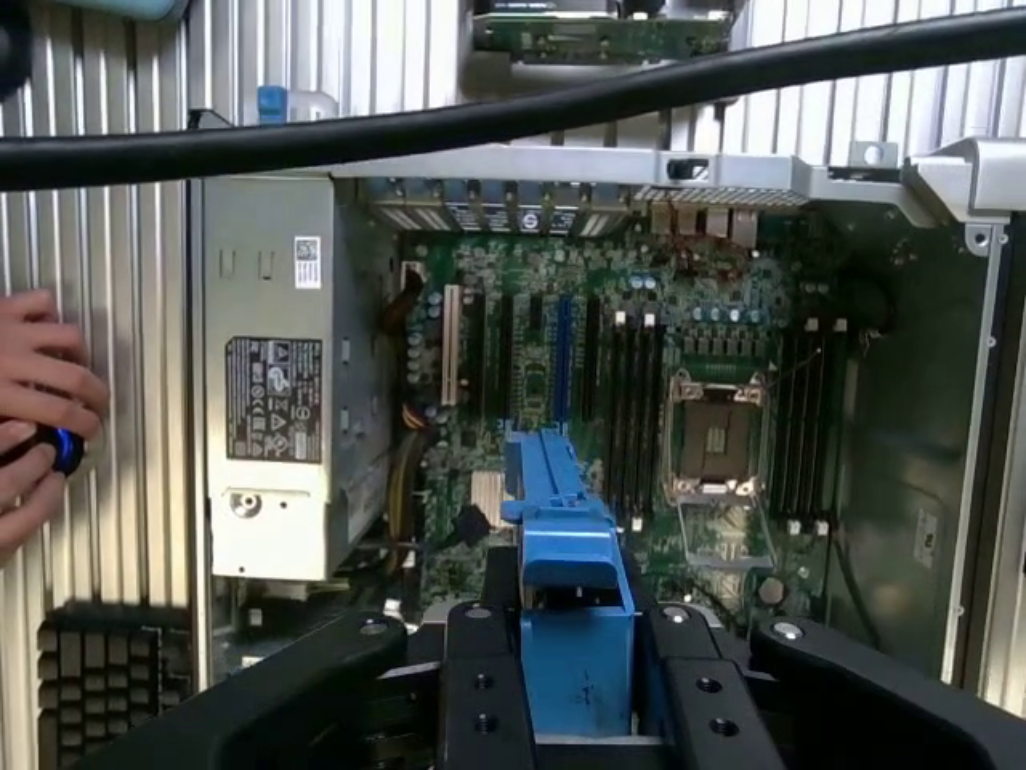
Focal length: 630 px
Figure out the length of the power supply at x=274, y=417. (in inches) Roughly 8.2 inches.
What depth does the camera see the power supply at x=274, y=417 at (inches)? Roughly 12.8 inches.
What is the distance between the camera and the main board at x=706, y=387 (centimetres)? Roughly 46.3 centimetres.
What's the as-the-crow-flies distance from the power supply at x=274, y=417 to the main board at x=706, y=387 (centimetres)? Roughly 29.9 centimetres.
